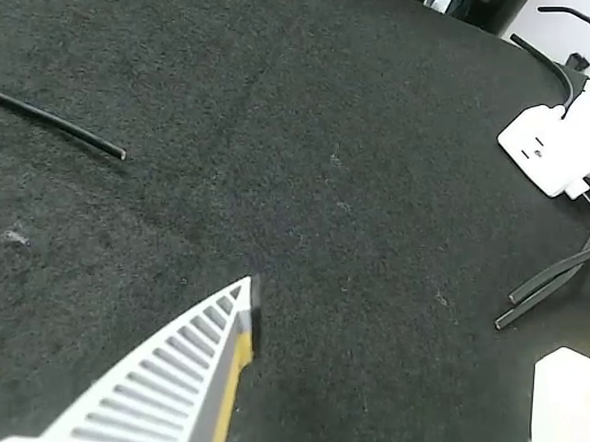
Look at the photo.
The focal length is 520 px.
**Which is closer: pixel (368, 294), pixel (489, 101)?
1) pixel (368, 294)
2) pixel (489, 101)**
1

**Do you think pixel (377, 127) or pixel (33, 113) is closer to the camera?
1) pixel (33, 113)
2) pixel (377, 127)**
1

**How much farther into the scene does pixel (314, 97) lie than pixel (332, 234)?
1) 0.052 metres
2) 0.100 metres**
1

**Where along the depth axis is pixel (73, 161), counting from the camera?
1) 0.442 metres
2) 0.223 metres**
2

